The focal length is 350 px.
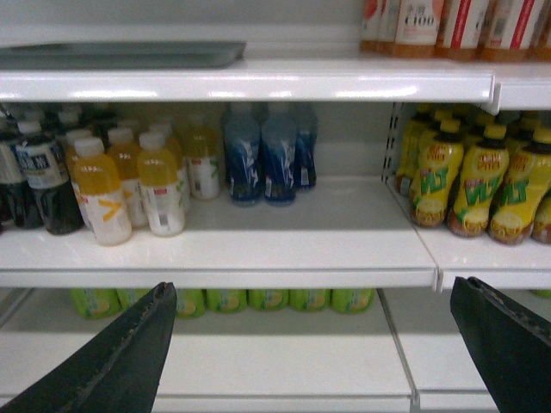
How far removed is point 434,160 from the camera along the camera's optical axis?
0.594 meters

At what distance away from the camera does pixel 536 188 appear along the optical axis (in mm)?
551

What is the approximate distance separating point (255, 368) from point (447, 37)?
2.249 feet

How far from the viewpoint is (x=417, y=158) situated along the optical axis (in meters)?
0.703

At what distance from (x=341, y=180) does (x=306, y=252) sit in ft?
1.008

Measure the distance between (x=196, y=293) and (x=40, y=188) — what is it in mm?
360

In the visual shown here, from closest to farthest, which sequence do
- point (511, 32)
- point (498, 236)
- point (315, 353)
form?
point (511, 32) < point (498, 236) < point (315, 353)

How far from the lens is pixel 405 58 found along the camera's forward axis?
0.540 m

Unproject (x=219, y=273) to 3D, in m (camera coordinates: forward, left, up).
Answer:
(0.554, 0.101, -0.097)

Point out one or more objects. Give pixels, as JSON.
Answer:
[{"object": "shelf", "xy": [259, 84]}]

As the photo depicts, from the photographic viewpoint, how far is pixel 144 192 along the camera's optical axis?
1.947ft

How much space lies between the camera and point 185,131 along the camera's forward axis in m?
0.716

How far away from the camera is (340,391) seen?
64.8 cm

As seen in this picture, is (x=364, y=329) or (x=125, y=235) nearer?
(x=125, y=235)

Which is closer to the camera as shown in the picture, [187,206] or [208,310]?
[187,206]

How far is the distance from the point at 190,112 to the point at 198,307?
43.2 centimetres

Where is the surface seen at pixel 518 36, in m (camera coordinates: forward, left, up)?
(0.524, -0.358, 0.267)

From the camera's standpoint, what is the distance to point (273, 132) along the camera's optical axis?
2.209 feet
